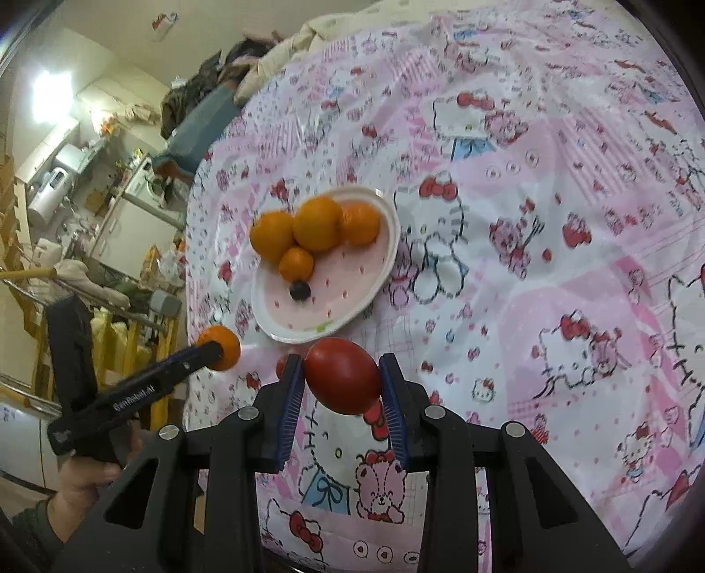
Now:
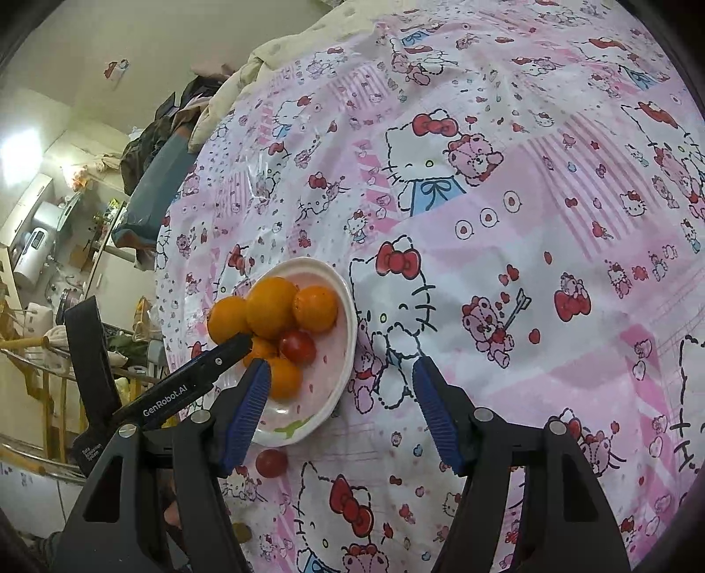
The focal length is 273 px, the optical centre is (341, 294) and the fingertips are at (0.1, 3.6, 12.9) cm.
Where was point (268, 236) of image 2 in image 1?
[316, 170]
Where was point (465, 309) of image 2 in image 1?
[491, 227]
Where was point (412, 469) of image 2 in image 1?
[444, 355]
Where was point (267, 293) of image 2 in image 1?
[316, 207]
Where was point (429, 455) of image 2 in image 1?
[459, 343]
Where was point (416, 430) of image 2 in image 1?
[448, 318]
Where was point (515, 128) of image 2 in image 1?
[539, 109]
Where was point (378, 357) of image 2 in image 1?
[415, 263]
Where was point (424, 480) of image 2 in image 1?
[454, 367]
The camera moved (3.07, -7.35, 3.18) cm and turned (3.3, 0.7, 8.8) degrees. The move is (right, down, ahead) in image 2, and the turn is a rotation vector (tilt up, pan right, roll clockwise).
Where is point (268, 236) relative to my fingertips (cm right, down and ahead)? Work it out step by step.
In image 1: (316, 170)
Lens distortion: too large to triangulate
Depth by eye ≈ 34.3 cm
Right of the camera ≈ -9.7 cm
Down from the camera ≈ -7.5 cm
From the fingertips = (right, down, depth) − fingertips = (-9.7, -7.5, 34.3) − (0.1, 3.6, 12.9) = (-9.8, -11.1, 21.4) cm
Is that point where the fingertips would close? no
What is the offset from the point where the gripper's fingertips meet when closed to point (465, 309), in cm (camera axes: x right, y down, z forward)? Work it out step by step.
In image 1: (491, 227)
Lens distortion: too large to triangulate
Depth by eye ≈ 17.4 cm
Right of the camera ≈ 8.5 cm
Down from the camera ≈ 1.1 cm
From the fingertips = (right, down, depth) − fingertips = (8.5, 1.1, 17.4) − (0.1, 3.6, 12.9) = (8.4, -2.5, 4.5) cm
Is that point where the fingertips would close? no
